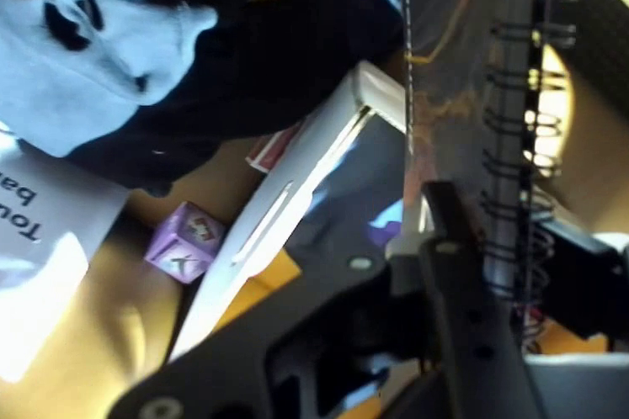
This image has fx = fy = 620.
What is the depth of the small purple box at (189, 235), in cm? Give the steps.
Real span: about 8.3 cm
Endpoints: (167, 272), (204, 213)
Apparent span = sqrt((204 - 167)^2 + (272 - 213)^2) = 70 px
Depth = focal length * real span / apparent span = 620 * 8.3 / 70 = 73.5 cm
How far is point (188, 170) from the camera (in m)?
0.674
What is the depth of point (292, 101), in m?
0.672
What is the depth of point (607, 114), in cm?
83.4
